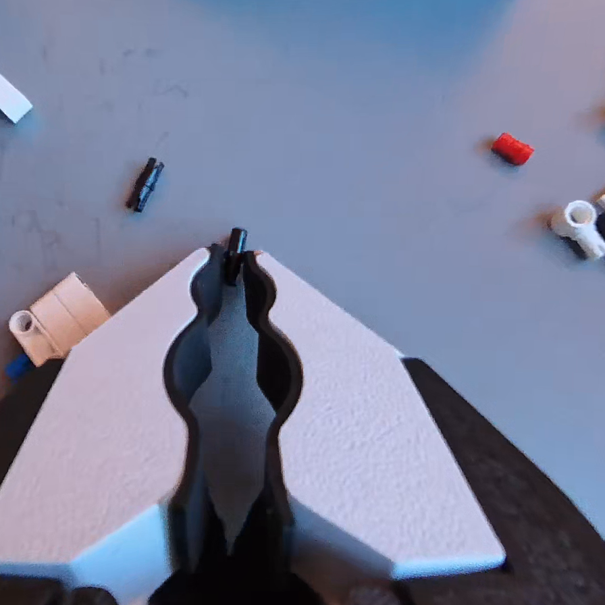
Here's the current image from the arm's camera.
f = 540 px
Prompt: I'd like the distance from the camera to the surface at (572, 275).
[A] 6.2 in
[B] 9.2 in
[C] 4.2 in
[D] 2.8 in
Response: A

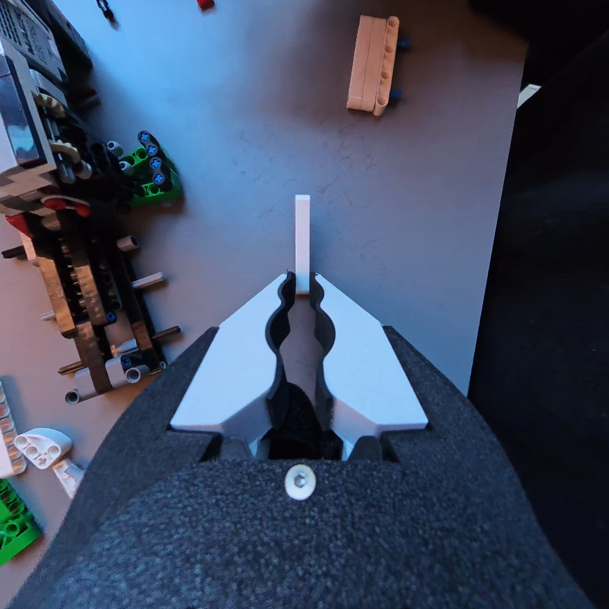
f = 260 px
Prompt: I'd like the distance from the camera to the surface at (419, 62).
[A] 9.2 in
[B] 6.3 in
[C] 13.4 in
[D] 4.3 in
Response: B

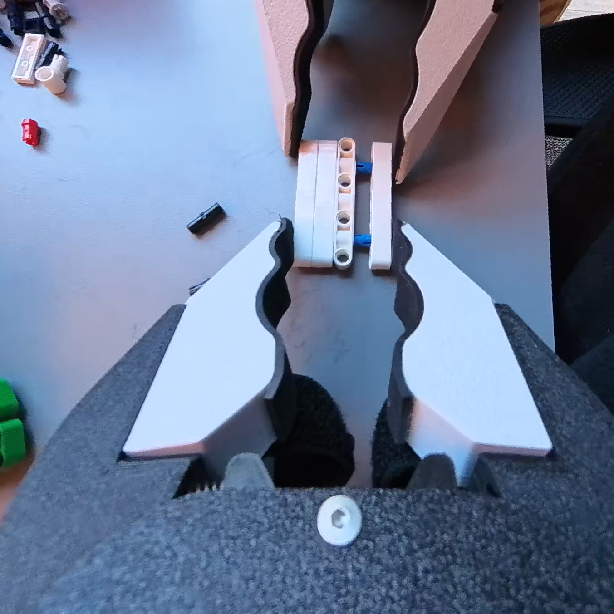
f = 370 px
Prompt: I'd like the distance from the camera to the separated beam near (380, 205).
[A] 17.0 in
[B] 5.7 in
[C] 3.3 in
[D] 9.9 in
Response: B

